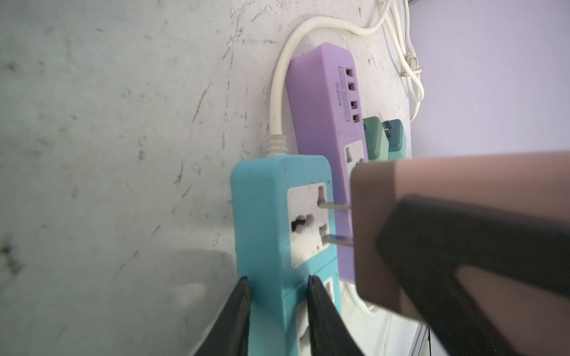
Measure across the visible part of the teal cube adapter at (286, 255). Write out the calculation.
Physical size ≈ 5.6 cm
Endpoints: (237, 259), (336, 252)
Size in pixels = √((336 − 237)² + (259 − 252)²) = 99 px
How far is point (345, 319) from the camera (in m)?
0.19
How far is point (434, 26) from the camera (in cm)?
48.1
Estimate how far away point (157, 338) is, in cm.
7.7
